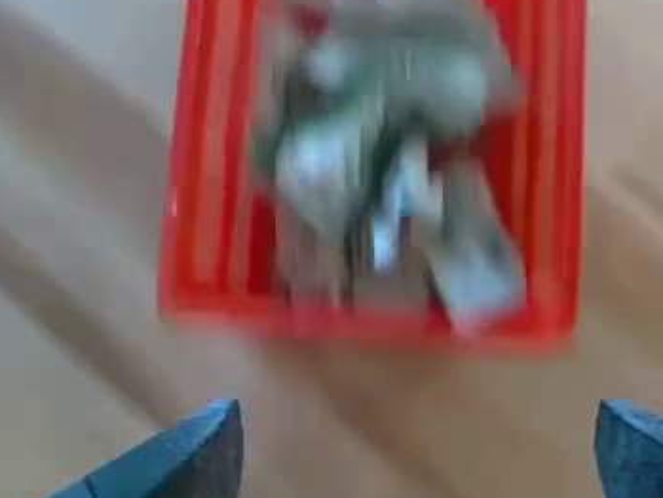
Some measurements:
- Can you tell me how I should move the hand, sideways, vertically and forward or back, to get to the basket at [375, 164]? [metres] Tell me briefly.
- Roughly 0.009 m to the left, 0.033 m up and 0.104 m forward.
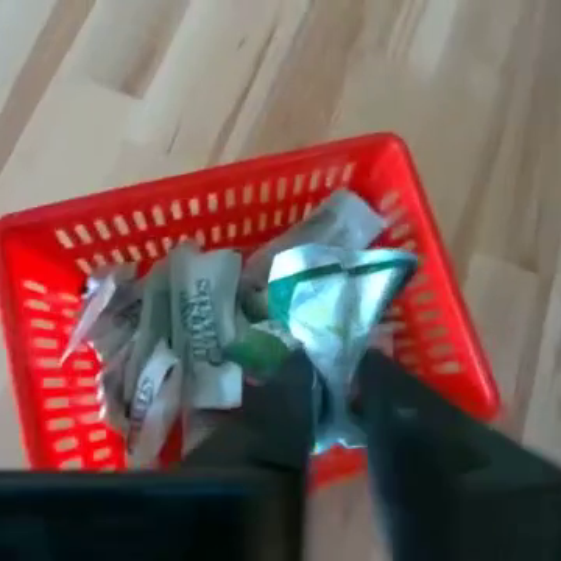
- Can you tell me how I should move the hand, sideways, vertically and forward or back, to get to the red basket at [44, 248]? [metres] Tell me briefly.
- Roughly 0.101 m to the left, 0.006 m up and 0.077 m forward.
